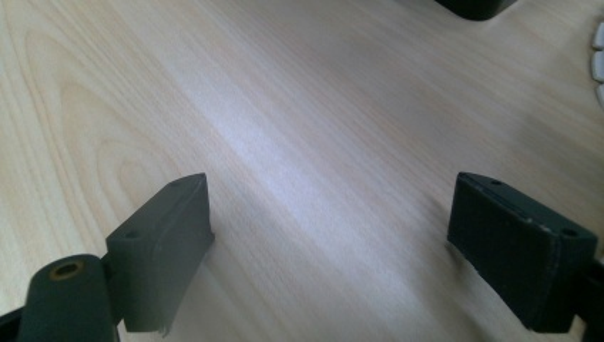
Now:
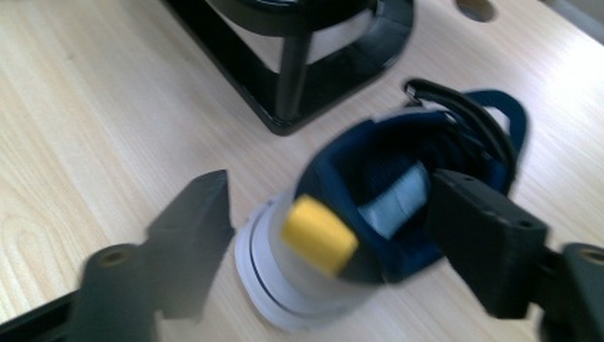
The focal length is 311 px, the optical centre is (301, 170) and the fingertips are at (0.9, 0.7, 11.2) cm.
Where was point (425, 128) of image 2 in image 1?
out of view
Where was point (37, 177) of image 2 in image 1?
[137, 89]
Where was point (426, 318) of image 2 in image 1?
out of view
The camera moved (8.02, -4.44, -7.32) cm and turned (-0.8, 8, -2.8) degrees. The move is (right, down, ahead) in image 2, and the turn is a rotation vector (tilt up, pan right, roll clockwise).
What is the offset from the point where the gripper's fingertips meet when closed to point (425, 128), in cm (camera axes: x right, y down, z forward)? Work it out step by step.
In image 1: out of view, so can't triangulate
Depth by eye ~ 13.8 cm
Right of the camera = (x - centre x) * depth / focal length = (425 - 301) * 13.8 / 311 = 5.5 cm
Down from the camera = (y - centre y) * depth / focal length = (128 - 170) * 13.8 / 311 = -1.9 cm
From the fingertips = (right, down, depth) - fingertips = (5.5, -1.9, 13.8) - (0.9, 0.7, 11.2) = (4.6, -2.6, 2.6) cm
If I closed now, would that point be between the fingertips? no
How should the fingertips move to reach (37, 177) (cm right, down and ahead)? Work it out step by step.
In image 1: (137, 89)
Lens distortion: small
Without the rotation = (137, 89) rotated by (0.8, -8, 2.8) degrees = (81, 67)
Shift in y = 67 - 177 = -110 px
Pixels from centre = 67 - 170 = -103 px
Depth = (focal length * move down - pixels from centre * move ahead) / shift = (311 * (-4.44) - (-103) * (-7.32)) / (-110) = (-1380.84 - 753.96) / (-110) = -2134.8 / (-110) = 19.4 cm
Right of the camera ~ -16.7 cm
Down from the camera ~ 0.4 cm
From the fingertips = (right, down, depth) - fingertips = (-16.7, 0.4, 19.4) - (0.9, 0.7, 11.2) = (-17.6, -0.3, 8.2) cm
If I closed now, would that point be between the fingertips? no
